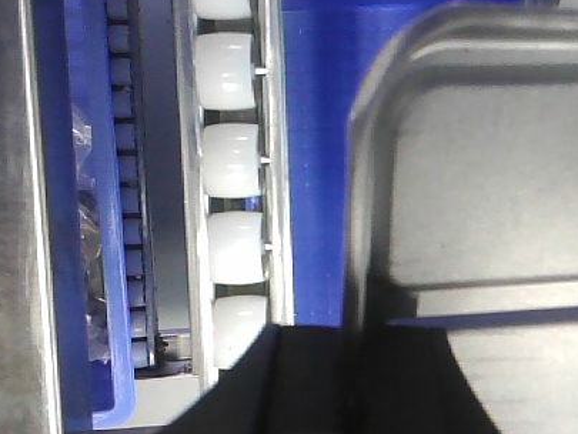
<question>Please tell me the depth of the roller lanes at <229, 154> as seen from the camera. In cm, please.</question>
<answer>It's 27.4 cm away.</answer>
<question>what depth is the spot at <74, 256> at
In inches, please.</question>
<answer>About 10.4 in from the camera.</answer>
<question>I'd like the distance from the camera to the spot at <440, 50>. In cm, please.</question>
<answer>Roughly 10.5 cm from the viewpoint.</answer>
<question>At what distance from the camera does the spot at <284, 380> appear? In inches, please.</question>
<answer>Estimated at 3.9 in.</answer>
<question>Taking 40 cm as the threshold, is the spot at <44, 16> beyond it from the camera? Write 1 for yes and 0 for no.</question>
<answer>0</answer>
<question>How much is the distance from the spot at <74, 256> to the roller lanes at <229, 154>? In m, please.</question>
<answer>About 0.068 m apart.</answer>
